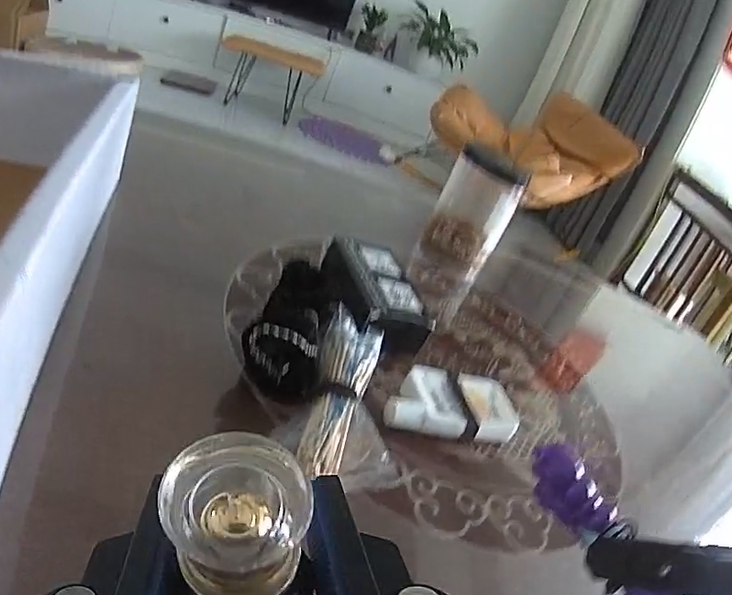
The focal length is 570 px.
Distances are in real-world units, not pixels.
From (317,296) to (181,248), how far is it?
0.125 metres

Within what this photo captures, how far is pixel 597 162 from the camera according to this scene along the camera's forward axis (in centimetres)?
228.9

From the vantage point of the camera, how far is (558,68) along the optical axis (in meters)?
2.772

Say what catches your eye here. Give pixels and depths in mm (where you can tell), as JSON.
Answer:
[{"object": "table", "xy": [107, 375], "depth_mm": 271}, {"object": "white box", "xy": [34, 301]}]

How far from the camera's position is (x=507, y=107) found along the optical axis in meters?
3.097

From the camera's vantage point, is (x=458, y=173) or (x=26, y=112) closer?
(x=26, y=112)

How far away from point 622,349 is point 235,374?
1.625 ft

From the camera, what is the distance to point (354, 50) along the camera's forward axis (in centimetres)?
275.4

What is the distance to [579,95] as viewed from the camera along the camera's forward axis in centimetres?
273.3

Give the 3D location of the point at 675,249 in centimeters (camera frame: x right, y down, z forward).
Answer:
(144.8, -24.8, 235.5)

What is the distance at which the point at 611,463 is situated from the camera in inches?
16.46

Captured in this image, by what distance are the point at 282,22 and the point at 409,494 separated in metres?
2.924

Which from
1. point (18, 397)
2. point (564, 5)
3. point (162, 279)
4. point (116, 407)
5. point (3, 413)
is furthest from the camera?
point (564, 5)

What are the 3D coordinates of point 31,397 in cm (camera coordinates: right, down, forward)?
(-16.0, 4.7, 23.8)

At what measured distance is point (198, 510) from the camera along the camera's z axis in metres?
0.082

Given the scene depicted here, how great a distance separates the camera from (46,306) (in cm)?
23.7

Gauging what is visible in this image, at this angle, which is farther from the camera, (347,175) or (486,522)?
(347,175)

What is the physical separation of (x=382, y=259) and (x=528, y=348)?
173 millimetres
